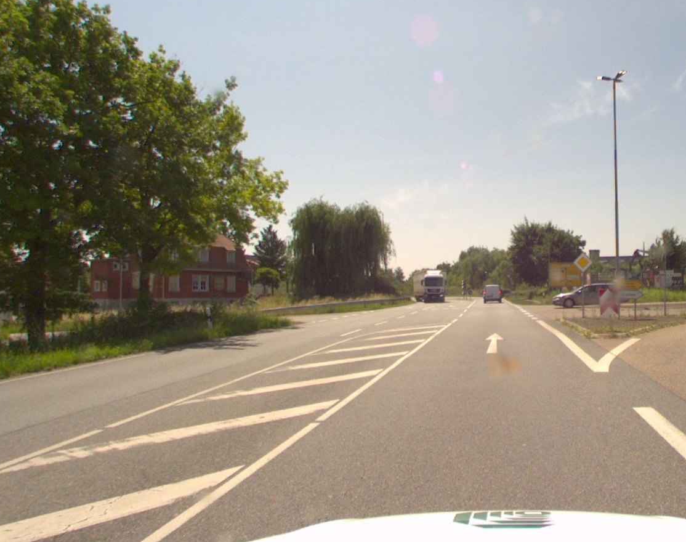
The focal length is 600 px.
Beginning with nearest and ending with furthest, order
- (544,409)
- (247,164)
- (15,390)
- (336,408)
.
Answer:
(544,409)
(336,408)
(15,390)
(247,164)

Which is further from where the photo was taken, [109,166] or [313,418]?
[109,166]

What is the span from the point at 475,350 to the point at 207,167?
17440 mm

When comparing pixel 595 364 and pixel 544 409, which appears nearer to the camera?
pixel 544 409

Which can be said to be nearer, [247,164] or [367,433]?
[367,433]

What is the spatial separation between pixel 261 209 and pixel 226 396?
21977 millimetres

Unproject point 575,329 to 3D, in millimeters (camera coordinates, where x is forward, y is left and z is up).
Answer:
(17877, -7383, -1866)

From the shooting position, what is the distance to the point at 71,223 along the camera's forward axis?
988 inches

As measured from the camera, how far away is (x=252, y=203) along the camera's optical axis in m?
32.1

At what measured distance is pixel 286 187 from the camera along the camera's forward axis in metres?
31.1

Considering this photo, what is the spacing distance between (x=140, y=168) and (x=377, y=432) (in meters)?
20.4

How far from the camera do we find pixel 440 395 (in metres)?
8.52

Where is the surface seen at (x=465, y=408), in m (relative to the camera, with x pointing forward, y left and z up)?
(7.54, -1.59, -1.76)

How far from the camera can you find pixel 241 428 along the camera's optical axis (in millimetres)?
7371

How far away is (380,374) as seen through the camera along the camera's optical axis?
11.2m

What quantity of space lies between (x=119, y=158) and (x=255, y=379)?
41.4 ft

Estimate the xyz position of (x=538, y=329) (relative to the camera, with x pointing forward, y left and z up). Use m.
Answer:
(19.42, -6.66, -1.96)

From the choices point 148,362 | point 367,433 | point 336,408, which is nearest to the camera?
point 367,433

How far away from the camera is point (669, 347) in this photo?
12.5 meters

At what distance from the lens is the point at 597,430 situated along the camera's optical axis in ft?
19.0

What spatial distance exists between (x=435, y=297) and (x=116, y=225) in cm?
4937

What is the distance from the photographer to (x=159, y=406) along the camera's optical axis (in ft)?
29.9

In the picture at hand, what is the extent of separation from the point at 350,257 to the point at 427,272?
1104cm
